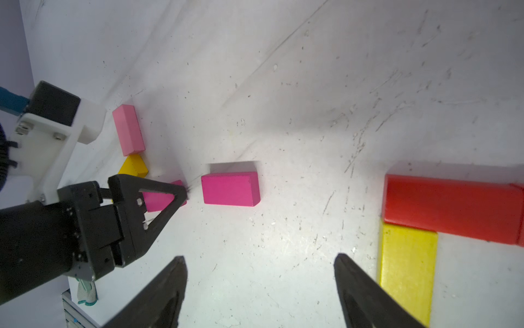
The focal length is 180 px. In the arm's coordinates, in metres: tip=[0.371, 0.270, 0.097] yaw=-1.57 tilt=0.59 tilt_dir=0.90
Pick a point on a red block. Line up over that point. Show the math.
Red block: pixel (453, 208)
Going straight down, the gripper lands at: (301, 211)
Offset right in the picture: about 0.094 m
Offset up in the picture: about 0.024 m
Picture right, in the arm's axes = (cos(yaw), sin(yaw)) = (cos(-1.57), sin(-1.57)) = (0.001, -1.000)
Picture up, in the arm's axes = (-sin(yaw), cos(yaw)) = (1.000, 0.001)
Move = offset right * picture right + offset up * picture up = 0.094 * (0.001, -1.000) + 0.024 * (1.000, 0.001) = (0.024, -0.094) m
New position = tip + move = (0.371, 0.270) + (0.024, -0.094) = (0.395, 0.176) m
Distance to move = sqrt(0.024^2 + (-0.094)^2) = 0.097 m
Lined up before moving (within 0.02 m)? 0.097 >= 0.02, so no
